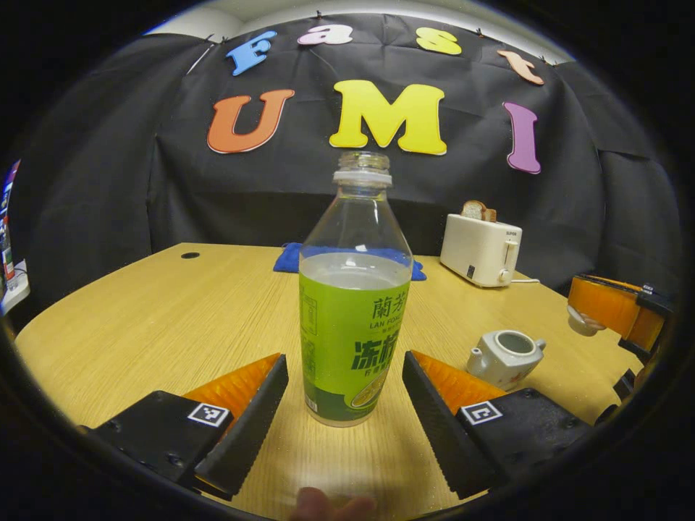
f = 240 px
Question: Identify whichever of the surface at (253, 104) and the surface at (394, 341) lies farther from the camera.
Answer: surface at (253, 104)

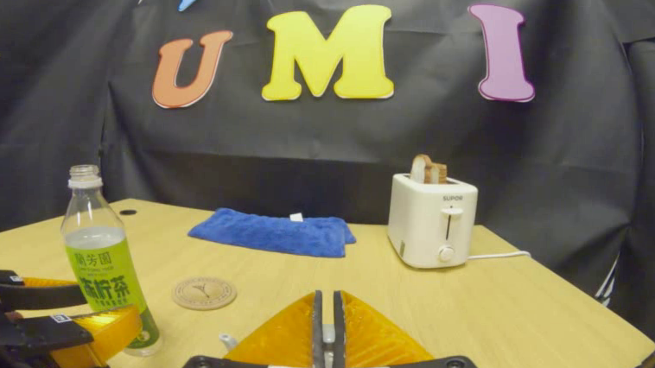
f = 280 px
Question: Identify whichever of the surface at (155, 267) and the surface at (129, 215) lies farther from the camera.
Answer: surface at (129, 215)

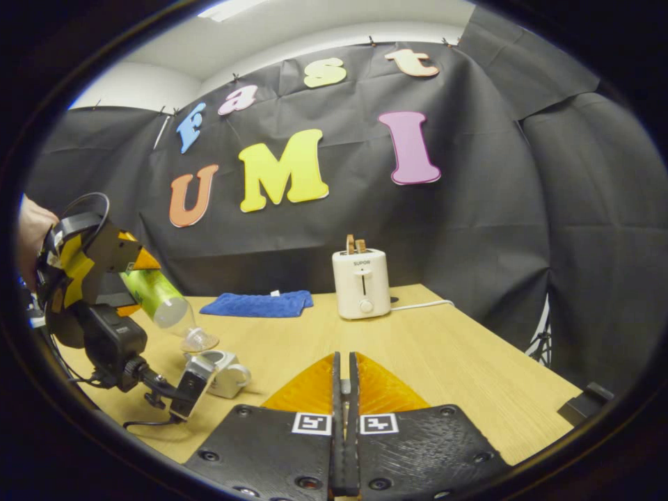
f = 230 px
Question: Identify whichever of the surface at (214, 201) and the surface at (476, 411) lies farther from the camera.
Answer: surface at (214, 201)

